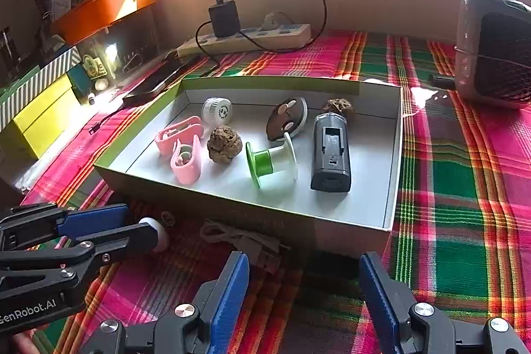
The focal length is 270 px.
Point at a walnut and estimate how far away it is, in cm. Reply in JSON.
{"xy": [224, 143], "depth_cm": 19.4}
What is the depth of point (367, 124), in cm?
22.5
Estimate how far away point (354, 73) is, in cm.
30.1
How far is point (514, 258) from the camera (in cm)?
13.0
